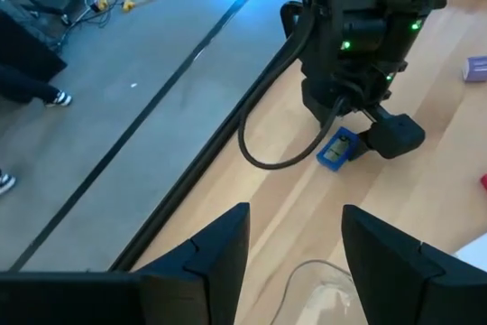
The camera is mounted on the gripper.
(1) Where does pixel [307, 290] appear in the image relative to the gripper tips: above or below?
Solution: Below.
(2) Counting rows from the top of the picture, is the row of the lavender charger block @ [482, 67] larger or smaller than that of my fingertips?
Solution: Smaller.
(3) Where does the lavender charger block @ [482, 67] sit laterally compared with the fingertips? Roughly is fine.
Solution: Right by 29 cm.
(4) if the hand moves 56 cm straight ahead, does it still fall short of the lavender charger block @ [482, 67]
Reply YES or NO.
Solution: NO.
